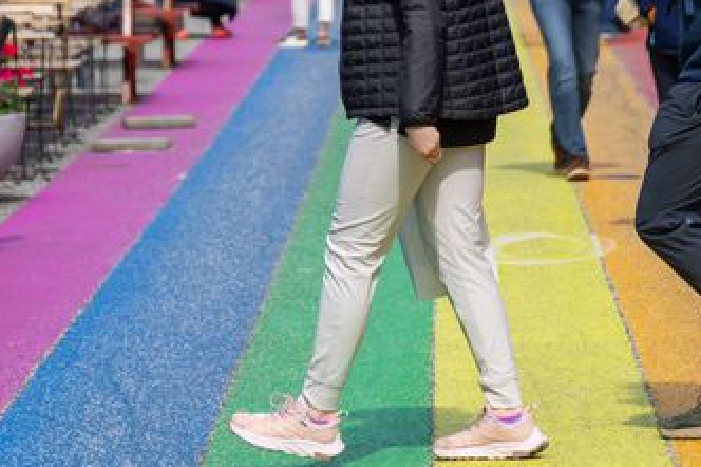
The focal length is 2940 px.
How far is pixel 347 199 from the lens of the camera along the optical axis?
787 centimetres

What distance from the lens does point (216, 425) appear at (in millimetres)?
8782

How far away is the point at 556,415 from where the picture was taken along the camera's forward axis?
883 centimetres

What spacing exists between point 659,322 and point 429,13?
3194 mm

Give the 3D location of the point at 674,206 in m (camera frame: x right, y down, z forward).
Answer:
(0.90, -0.08, 8.11)

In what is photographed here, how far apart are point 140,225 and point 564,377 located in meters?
4.72

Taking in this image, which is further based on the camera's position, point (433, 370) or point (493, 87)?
point (433, 370)

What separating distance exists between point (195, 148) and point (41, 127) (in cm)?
92

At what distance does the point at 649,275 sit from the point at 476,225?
3850 millimetres

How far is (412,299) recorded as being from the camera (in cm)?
1140

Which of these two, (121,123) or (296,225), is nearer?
(296,225)

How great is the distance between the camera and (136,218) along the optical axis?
556 inches

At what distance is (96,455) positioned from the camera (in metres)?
8.37

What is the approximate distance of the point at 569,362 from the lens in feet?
32.1

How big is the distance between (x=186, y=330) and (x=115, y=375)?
0.92 metres

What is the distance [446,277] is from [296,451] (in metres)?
0.62

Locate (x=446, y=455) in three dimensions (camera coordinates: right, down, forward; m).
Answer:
(0.27, 0.61, 8.12)

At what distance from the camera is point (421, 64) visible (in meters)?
7.62

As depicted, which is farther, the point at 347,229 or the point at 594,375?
the point at 594,375

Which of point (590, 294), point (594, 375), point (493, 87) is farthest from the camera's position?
point (590, 294)

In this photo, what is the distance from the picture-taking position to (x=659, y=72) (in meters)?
11.0

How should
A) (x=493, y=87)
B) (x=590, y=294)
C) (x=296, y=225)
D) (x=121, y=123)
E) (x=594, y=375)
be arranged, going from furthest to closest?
1. (x=121, y=123)
2. (x=296, y=225)
3. (x=590, y=294)
4. (x=594, y=375)
5. (x=493, y=87)

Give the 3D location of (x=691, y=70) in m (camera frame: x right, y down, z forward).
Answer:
(0.94, -0.45, 8.12)
